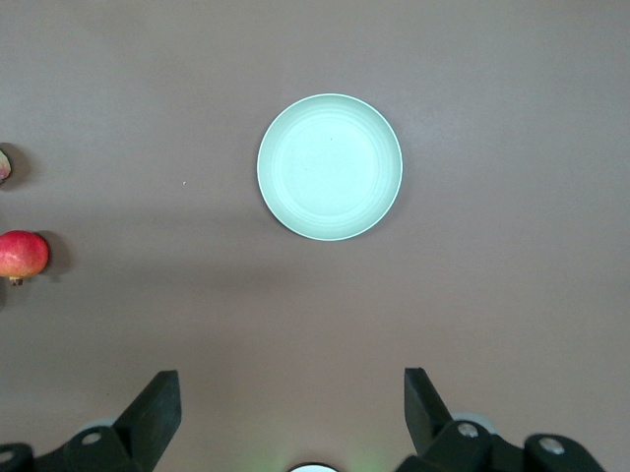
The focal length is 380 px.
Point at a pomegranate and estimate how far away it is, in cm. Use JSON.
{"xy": [23, 256], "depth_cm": 58.8}
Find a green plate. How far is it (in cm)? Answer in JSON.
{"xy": [330, 166], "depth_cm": 60.5}
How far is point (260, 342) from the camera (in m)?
0.662
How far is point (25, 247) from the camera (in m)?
0.592
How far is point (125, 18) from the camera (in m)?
0.576
